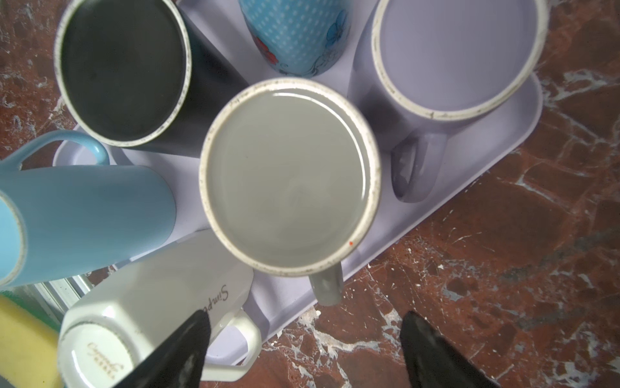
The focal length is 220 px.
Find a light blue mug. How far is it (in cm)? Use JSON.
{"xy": [82, 217], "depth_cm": 14.4}
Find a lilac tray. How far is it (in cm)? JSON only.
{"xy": [281, 298], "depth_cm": 21.2}
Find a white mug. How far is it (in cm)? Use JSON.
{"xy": [190, 276], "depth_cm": 14.5}
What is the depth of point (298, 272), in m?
0.09
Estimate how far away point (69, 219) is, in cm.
13.8
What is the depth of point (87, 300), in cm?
11.5
